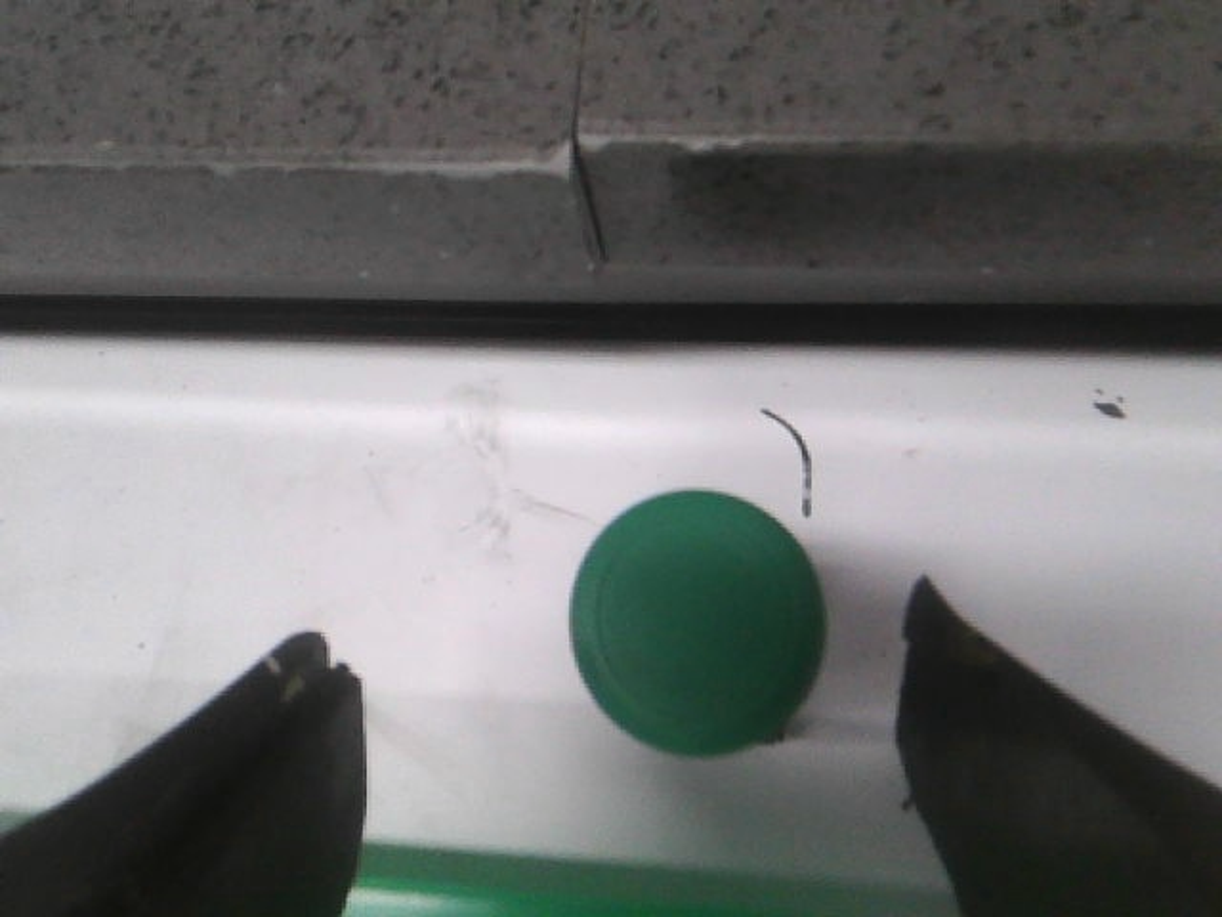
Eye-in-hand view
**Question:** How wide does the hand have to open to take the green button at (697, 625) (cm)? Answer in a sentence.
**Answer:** My estimate is 3.7 cm.

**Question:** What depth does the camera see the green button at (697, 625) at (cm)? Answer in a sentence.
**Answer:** I'd say 13.8 cm.

